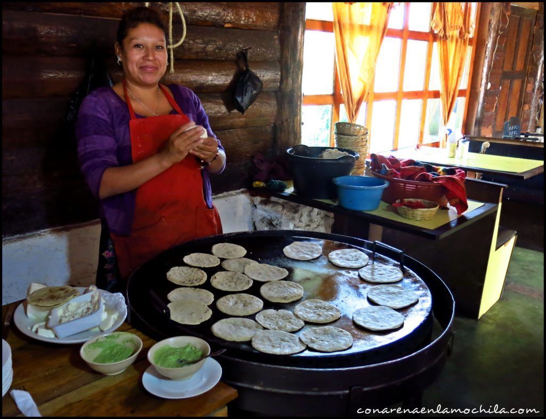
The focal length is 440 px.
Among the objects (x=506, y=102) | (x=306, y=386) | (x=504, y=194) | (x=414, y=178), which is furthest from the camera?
(x=506, y=102)

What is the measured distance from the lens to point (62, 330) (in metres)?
1.44

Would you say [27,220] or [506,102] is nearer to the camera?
[27,220]

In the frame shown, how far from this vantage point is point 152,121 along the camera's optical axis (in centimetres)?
223

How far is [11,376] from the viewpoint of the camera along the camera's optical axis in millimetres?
1247

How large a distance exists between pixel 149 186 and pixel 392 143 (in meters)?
5.10

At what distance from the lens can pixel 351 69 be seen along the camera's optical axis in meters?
5.15

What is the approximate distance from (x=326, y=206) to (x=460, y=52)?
5106mm

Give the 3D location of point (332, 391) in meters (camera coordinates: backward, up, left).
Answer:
(-1.37, -0.57, -0.19)

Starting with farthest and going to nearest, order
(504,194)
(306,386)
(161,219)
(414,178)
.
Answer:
(504,194) → (414,178) → (161,219) → (306,386)

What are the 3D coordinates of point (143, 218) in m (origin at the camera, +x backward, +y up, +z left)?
(-2.27, -0.05, 0.67)

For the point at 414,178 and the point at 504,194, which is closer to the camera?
the point at 414,178

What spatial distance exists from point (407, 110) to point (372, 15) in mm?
1986

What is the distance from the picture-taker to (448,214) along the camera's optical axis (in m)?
3.11

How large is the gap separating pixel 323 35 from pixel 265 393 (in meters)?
4.49

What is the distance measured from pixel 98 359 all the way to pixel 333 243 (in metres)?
1.49

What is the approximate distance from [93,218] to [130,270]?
78 cm

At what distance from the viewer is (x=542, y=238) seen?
561 centimetres

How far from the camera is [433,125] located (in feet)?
24.1

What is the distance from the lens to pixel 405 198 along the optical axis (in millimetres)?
3158

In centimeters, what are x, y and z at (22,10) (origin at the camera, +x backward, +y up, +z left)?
(-236, 107, 135)

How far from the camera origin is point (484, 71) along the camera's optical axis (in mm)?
7656

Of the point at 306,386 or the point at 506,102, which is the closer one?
the point at 306,386
